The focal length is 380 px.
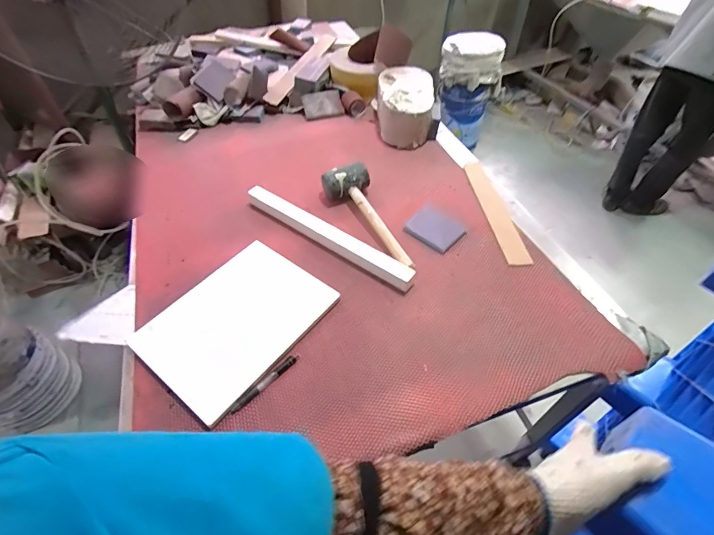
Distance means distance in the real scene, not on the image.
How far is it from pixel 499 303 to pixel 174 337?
0.643 meters

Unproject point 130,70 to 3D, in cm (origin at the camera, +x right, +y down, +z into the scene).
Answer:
(-81.1, -70.6, 136.4)

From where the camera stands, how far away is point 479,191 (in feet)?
3.180

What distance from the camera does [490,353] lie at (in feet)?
2.274

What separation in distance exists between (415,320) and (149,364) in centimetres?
51.5

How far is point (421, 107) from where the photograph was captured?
3.389 feet

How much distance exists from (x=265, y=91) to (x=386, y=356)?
95.2cm

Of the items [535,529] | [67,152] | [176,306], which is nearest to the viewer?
[535,529]

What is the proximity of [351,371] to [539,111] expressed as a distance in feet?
7.425

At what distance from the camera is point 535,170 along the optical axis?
81.74 inches

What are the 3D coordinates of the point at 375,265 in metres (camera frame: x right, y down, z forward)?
(0.039, -0.004, 0.797)

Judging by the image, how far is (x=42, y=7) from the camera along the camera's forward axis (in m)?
1.041

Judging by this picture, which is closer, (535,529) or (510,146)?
(535,529)

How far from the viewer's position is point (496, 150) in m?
2.139

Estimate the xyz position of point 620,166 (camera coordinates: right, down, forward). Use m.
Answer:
(1.204, -0.460, 1.735)

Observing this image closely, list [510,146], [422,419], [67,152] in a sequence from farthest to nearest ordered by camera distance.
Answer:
[510,146] > [67,152] > [422,419]

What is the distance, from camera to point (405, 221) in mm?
915

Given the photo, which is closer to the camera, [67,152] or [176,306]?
[176,306]

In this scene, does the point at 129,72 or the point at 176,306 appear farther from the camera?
the point at 129,72

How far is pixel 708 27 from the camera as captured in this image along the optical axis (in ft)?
4.068

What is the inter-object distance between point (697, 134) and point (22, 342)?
245.1 cm

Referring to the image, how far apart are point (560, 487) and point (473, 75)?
1888 mm

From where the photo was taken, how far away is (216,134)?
1192 mm
